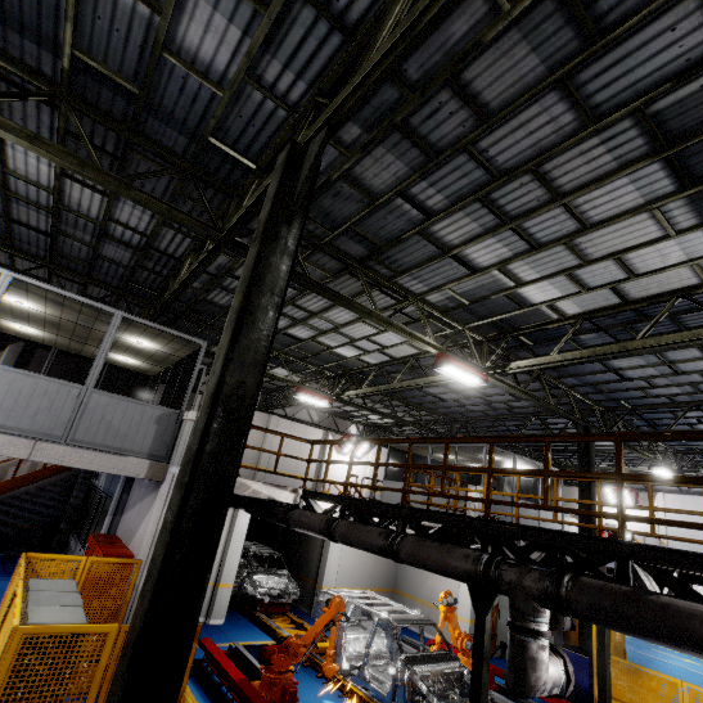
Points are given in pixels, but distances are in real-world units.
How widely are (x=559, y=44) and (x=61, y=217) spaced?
10767mm

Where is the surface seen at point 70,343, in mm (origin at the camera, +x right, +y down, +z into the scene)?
(-8498, -228, 12872)

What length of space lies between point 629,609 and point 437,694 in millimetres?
6015

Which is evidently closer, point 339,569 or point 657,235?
point 657,235

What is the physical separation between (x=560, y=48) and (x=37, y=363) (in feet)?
69.2

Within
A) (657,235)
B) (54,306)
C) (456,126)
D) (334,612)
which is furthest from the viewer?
(54,306)

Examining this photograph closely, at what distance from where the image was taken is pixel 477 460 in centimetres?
2047

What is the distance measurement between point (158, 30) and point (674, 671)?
25.0 metres

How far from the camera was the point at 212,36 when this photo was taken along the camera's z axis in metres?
5.27

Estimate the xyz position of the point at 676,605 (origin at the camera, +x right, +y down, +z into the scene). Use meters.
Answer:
(3.27, 2.56, 3.97)

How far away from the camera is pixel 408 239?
8295mm

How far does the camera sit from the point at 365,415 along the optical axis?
81.4 feet

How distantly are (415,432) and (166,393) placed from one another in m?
17.9

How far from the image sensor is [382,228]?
26.6ft

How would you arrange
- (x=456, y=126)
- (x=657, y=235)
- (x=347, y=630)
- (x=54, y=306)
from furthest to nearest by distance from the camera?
(x=347, y=630)
(x=54, y=306)
(x=657, y=235)
(x=456, y=126)

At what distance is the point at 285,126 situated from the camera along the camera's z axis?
6.32 meters

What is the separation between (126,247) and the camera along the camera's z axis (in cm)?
1071

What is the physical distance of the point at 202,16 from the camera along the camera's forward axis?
5.07 metres

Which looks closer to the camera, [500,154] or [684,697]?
[500,154]

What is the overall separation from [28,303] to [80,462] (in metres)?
4.17

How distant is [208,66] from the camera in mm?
5661

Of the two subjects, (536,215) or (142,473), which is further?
(142,473)

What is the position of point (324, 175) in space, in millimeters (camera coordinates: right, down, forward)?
(-444, -3018, 7106)
